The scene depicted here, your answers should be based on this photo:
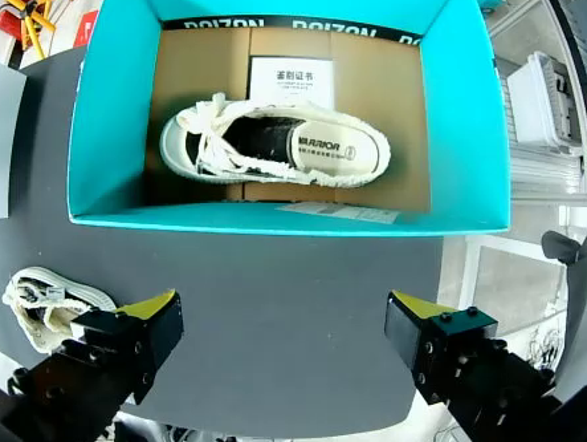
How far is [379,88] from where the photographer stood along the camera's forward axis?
13.23 inches

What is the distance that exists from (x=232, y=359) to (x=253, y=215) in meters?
0.249

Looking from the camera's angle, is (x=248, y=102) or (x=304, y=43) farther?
(x=304, y=43)

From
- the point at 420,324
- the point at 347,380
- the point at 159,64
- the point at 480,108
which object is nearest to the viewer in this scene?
the point at 420,324

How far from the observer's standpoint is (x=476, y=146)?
0.245 metres

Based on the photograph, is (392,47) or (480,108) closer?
(480,108)

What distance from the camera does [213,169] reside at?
0.272 meters

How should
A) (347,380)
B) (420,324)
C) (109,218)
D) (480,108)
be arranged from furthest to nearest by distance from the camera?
1. (347,380)
2. (480,108)
3. (109,218)
4. (420,324)

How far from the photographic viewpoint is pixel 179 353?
0.361m

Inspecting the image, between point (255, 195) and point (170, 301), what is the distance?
25.8 centimetres

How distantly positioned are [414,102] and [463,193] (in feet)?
0.488

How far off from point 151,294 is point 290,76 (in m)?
0.356

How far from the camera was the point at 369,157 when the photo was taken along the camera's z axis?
0.308m

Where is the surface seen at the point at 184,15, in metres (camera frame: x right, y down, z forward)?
(-0.147, -0.275, 0.281)

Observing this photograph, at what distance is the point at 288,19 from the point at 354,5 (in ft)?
0.296

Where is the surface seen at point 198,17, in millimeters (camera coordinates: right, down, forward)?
(-129, -273, 290)

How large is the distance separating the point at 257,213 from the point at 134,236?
213mm

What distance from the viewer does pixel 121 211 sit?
0.899ft

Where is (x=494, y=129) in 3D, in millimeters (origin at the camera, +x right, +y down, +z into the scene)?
(199, -85, 211)

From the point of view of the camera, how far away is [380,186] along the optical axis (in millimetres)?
346

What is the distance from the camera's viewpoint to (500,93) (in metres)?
0.194

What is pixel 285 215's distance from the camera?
0.788 ft
